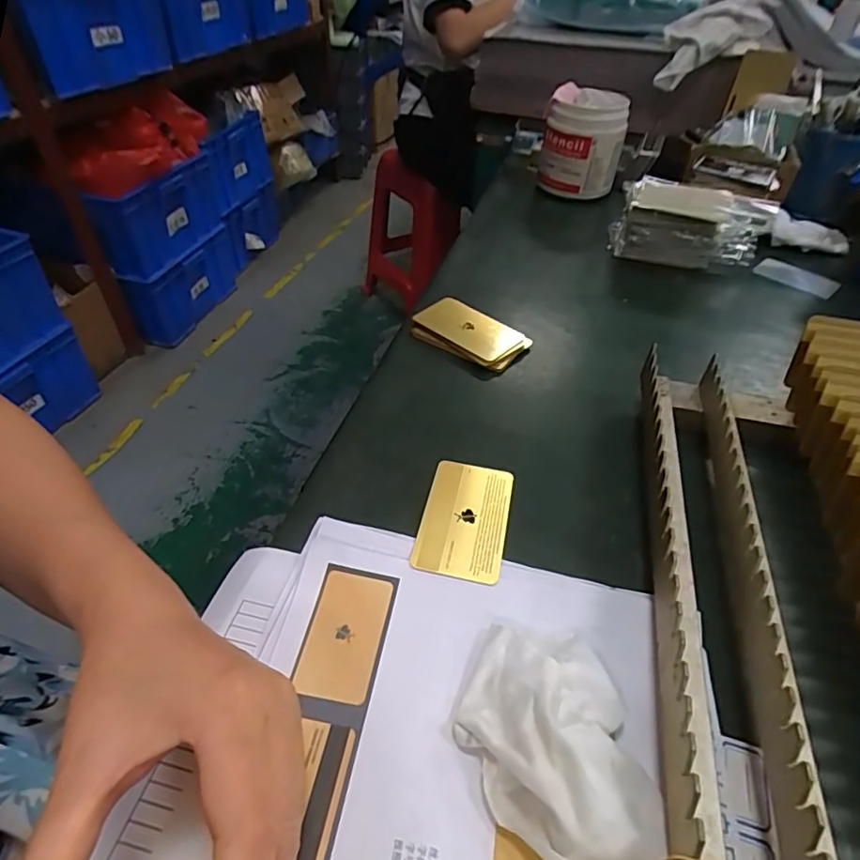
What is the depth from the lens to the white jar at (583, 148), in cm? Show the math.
Edge pixels: (594, 88), (571, 199)
Actual span parallel to the image plane ≈ 14.3 cm
Span in pixels = √((594 − 571)² + (199 − 88)²) = 113 px
Focal length ≈ 540 px
Depth = focal length × actual span ÷ span in pixels = 540 × 14.3 ÷ 113 = 68.3 cm
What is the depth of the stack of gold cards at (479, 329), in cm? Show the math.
Edge pixels: (420, 310), (519, 355)
Actual span parallel to the image plane ≈ 9.3 cm
Span in pixels = √((519 − 420)² + (355 − 310)²) = 109 px
Depth = focal length × actual span ÷ span in pixels = 540 × 9.3 ÷ 109 = 46.1 cm
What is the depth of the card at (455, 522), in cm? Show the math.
Edge pixels: (473, 465), (452, 577)
Actual span parallel to the image plane ≈ 6.9 cm
Span in pixels = √((473 − 452)² + (577 − 465)²) = 114 px
Depth = focal length × actual span ÷ span in pixels = 540 × 6.9 ÷ 114 = 32.7 cm
